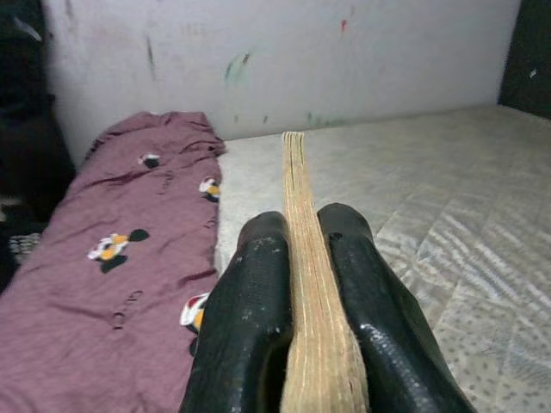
The board seen at (x=306, y=259) and the point at (x=492, y=180) sit about 1042 mm from each other.
The blanket seen at (x=121, y=285) sits 685 mm from the camera.
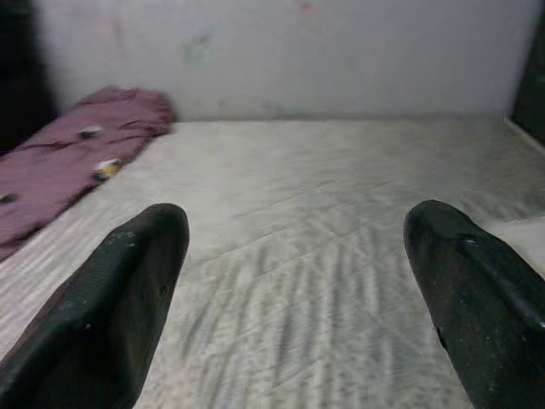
The point at (x=410, y=172) and the pink blanket seen at (x=60, y=165) sit about 1033 mm from each other.
The pink blanket seen at (x=60, y=165) sits 1073 mm from the camera.
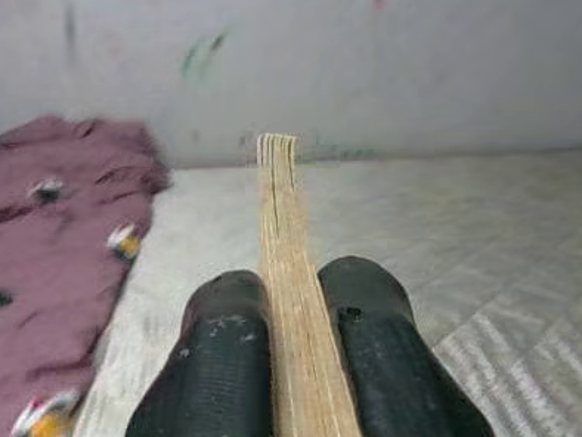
The board seen at (x=293, y=353) and the point at (x=93, y=381) sit about 733 mm from each other.
The point at (x=569, y=377) sits 735 mm from the camera.
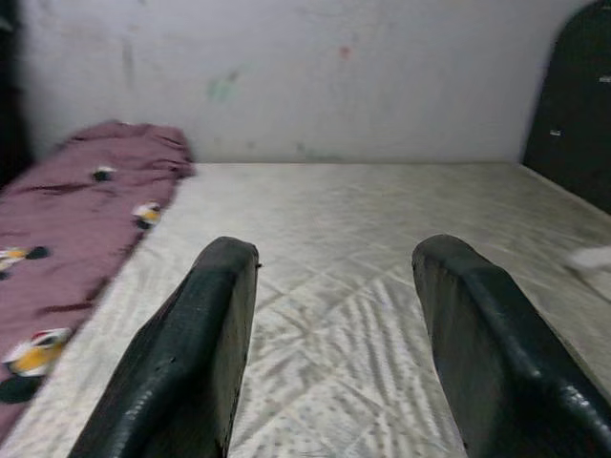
The blanket seen at (x=67, y=219) and the mattress seen at (x=363, y=277) sit about 731 mm from each other.
The blanket seen at (x=67, y=219) sits 954 mm from the camera.
